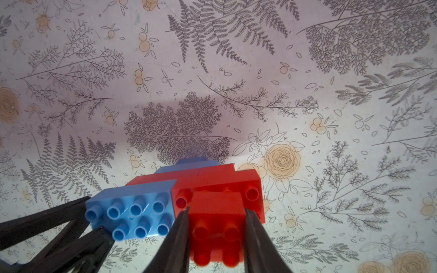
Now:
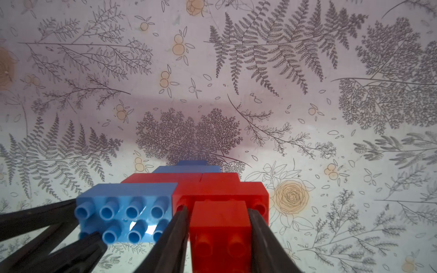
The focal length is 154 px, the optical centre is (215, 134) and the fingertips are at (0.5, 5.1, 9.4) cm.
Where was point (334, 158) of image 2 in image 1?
[318, 111]
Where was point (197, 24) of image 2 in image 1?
[155, 18]
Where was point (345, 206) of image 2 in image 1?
[341, 159]
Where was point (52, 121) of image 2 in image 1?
[56, 139]
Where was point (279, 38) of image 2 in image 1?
[234, 6]
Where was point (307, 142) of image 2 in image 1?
[286, 102]
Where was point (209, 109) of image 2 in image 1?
[184, 94]
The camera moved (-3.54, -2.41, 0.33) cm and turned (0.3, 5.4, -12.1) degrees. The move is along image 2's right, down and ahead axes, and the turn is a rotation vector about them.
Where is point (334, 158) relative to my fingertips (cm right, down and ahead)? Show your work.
In image 1: (318, 111)
Lens distortion: small
With the camera's turn undone = (318, 111) rotated by (-0.3, -5.4, 12.1) degrees = (300, 132)
Shift in x = 300 - 334 = -34 px
Pixels from centre = 300 - 215 = 85 px
Depth = (focal length * move right - pixels from centre * move ahead) / shift = (154 * (-3.54) - 85 * 0.33) / (-34) = (-545.16 - 28.05) / (-34) = -573.21 / (-34) = 16.9 cm
Right of the camera = (x - centre x) * depth / focal length = (334 - 215) * 16.9 / 154 = 13.1 cm
Down from the camera = (y - centre y) * depth / focal length = (158 - 134) * 16.9 / 154 = 2.6 cm
Offset = (right, down, depth) - fingertips = (13.1, 2.6, 16.9) - (0.5, 5.1, 9.4) = (12.6, -2.5, 7.5) cm
Is that point where the fingertips would close? no
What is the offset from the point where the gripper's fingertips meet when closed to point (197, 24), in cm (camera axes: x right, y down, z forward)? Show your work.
In image 1: (155, 18)
Lens distortion: small
With the camera's turn undone = (155, 18) rotated by (-0.3, -5.4, 12.1) degrees = (165, 3)
Shift in x = 165 - 197 = -32 px
Pixels from centre = 165 - 215 = -50 px
Depth = (focal length * move right - pixels from centre * move ahead) / shift = (154 * (-3.54) - (-50) * 0.33) / (-32) = (-545.16 - (-16.5)) / (-32) = -528.66 / (-32) = 16.5 cm
Right of the camera ~ -2.0 cm
Down from the camera ~ -10.9 cm
Offset = (right, down, depth) - fingertips = (-2.0, -10.9, 16.5) - (0.5, 5.1, 9.4) = (-2.5, -16.0, 7.1) cm
Is that point where the fingertips would close? no
